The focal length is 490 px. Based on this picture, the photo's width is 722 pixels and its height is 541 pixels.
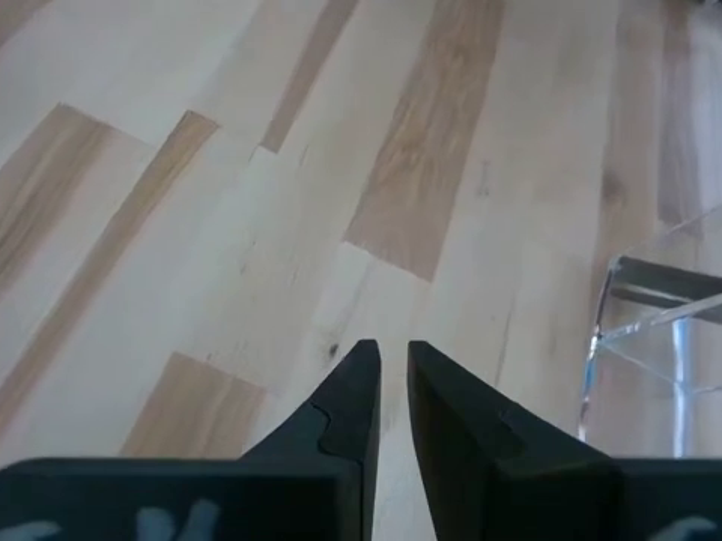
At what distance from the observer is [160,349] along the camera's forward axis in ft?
0.574

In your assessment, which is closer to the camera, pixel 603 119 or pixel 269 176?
pixel 269 176

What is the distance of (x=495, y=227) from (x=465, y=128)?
0.061 m

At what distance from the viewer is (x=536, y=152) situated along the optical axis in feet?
0.941

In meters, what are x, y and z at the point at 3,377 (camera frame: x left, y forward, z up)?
(0.117, 0.154, -0.035)

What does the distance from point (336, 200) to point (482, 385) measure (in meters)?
0.155

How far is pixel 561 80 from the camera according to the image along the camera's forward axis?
32.2 cm

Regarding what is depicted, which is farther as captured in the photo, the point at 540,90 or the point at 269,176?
the point at 540,90

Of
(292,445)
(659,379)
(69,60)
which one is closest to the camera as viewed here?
(292,445)

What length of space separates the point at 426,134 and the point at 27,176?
7.23 inches

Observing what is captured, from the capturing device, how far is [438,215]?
0.801ft

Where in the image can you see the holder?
(683, 325)

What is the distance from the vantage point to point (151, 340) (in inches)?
6.88

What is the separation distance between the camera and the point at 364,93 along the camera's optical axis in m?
0.256

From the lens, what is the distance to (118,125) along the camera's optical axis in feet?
0.657

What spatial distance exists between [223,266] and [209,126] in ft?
0.220

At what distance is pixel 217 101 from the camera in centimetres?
22.2

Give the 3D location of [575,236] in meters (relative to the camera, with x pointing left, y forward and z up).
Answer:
(-0.118, 0.273, 0.019)
